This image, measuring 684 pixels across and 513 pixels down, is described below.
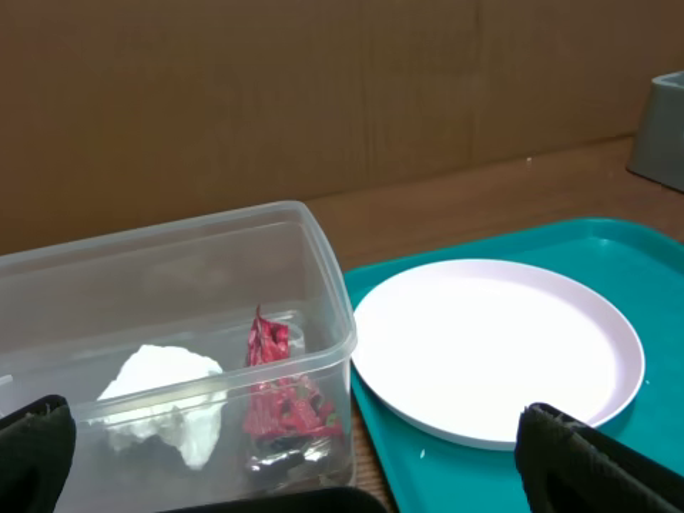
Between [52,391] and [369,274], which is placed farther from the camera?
[369,274]

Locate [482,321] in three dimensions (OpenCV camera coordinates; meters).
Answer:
(0.105, 0.049, 0.364)

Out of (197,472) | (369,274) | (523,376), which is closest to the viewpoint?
(197,472)

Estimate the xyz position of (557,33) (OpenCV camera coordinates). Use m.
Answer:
(0.265, -0.277, 0.599)

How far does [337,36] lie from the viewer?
0.533m

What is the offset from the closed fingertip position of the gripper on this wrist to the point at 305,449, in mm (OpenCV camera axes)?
(-9, 65, 141)

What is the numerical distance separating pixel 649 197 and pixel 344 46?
0.376 metres

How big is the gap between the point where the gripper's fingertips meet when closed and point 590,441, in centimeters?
5.3

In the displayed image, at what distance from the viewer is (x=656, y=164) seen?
21.99 inches

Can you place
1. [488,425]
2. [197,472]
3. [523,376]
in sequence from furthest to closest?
[523,376], [488,425], [197,472]

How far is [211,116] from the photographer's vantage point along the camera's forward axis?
542 mm

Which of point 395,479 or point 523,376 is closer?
point 395,479

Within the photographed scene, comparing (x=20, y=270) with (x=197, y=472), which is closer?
(x=197, y=472)

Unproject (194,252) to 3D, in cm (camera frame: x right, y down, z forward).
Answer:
(-11.4, -0.3, 34.8)

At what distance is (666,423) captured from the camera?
280mm

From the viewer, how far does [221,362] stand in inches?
13.82

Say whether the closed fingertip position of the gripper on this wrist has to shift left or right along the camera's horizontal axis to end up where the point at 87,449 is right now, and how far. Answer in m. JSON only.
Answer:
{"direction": "left", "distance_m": 0.106}

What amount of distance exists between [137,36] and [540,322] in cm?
48.7

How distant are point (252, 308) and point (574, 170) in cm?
45.8

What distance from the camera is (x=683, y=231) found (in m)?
0.465

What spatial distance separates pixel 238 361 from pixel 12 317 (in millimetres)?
184

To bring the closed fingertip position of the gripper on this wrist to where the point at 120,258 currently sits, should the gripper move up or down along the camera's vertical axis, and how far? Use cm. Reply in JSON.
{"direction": "up", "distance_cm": 3.2}

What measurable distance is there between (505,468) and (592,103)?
22.40 inches

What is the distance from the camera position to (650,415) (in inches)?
11.22

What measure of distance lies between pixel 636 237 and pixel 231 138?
0.436 metres

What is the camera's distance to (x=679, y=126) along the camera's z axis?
52.3 centimetres

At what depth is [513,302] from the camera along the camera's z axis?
0.377m
